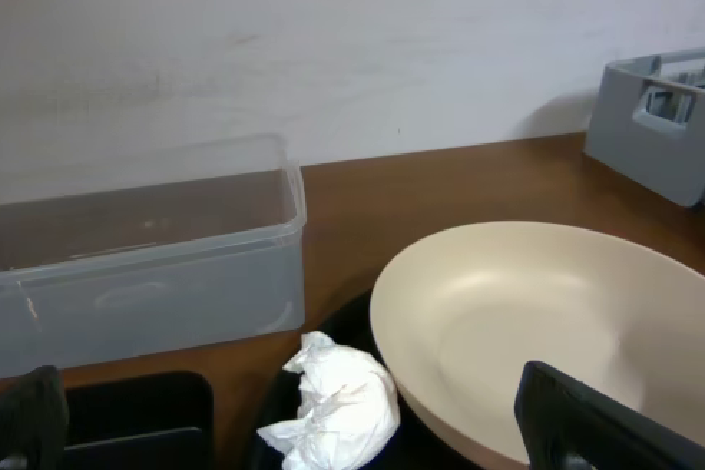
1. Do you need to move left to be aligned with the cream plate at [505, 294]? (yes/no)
no
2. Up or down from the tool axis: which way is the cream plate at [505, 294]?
It's down in the gripper's frame.
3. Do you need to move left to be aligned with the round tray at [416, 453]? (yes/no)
no
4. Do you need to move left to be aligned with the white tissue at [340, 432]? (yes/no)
no
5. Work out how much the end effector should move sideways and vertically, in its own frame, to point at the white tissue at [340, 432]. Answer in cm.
Shift 2.4 centimeters right and 13.1 centimeters down.
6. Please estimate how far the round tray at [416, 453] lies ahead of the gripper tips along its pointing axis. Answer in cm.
The round tray at [416, 453]: 10.3 centimeters.
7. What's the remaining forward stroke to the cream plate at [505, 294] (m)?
I'd say 0.220 meters.
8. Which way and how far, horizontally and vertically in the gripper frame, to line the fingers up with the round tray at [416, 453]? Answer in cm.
Move 6.7 centimeters right and 15.2 centimeters down.
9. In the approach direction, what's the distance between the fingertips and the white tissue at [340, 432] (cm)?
9.9 centimeters more.
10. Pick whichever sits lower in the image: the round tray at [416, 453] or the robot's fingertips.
The round tray at [416, 453] is lower in the image.
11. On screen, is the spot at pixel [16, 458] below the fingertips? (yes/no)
Yes.
